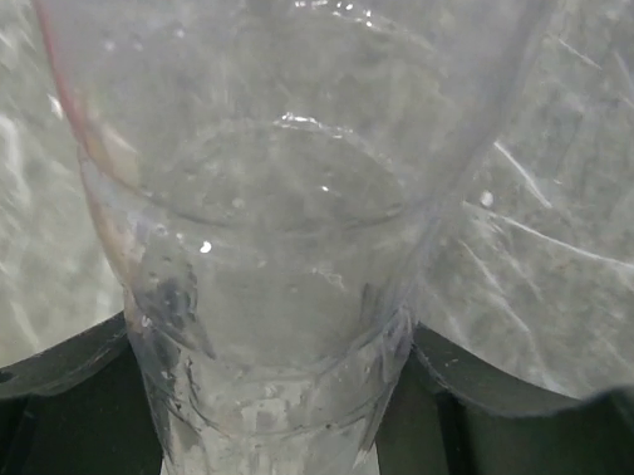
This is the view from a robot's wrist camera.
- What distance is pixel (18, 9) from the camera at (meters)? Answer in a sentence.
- Looking through the camera, pixel (18, 9) is about 0.390 meters away.
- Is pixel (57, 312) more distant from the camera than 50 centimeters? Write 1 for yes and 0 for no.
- 0
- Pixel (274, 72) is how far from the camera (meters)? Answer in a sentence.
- The range from the camera to pixel (274, 72) is 0.321 meters.
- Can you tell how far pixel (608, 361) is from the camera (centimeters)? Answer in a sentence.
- The range from the camera to pixel (608, 361) is 23.7 centimeters.
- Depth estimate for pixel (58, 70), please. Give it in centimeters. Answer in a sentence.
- The camera sees pixel (58, 70) at a depth of 35.1 centimeters.
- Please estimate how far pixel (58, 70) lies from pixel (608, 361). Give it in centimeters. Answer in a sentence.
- Between pixel (58, 70) and pixel (608, 361), the distance is 39.2 centimeters.
